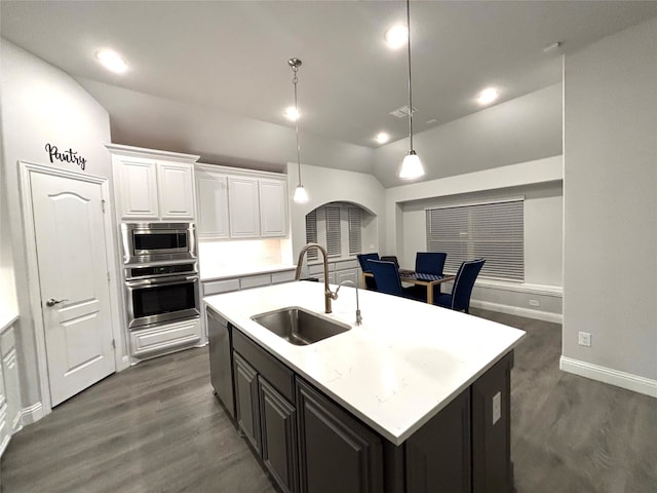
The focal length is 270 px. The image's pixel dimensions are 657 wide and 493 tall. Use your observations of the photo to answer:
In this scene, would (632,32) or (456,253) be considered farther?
(456,253)

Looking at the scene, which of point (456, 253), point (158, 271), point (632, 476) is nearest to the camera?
point (632, 476)

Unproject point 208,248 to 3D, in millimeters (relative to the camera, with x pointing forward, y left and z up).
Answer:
(4281, 1906, -25)

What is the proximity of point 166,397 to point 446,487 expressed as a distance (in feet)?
8.00

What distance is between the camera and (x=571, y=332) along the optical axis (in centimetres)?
261

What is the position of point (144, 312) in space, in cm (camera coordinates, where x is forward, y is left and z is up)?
(309, 212, -76)

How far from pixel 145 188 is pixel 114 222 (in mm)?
495

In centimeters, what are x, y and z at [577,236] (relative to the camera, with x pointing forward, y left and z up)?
(251, -232, 9)

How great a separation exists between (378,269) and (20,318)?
3.59m

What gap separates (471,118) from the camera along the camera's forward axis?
148 inches

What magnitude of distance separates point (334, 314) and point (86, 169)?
9.28 ft

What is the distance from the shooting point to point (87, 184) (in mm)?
2629

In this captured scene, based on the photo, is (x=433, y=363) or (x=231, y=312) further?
(x=231, y=312)

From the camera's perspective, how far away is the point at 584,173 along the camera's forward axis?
243cm

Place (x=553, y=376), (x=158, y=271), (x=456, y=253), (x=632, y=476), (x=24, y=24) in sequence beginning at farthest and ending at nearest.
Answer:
(x=456, y=253) > (x=158, y=271) > (x=553, y=376) > (x=24, y=24) > (x=632, y=476)

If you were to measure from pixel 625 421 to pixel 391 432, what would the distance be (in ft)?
7.99

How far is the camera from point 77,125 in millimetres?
2543

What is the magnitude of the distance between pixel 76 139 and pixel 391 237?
207 inches

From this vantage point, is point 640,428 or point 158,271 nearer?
point 640,428

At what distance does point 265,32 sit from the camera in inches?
77.7

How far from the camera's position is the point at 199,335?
11.4 feet

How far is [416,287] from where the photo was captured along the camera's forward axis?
14.5 ft

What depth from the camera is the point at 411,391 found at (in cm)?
94
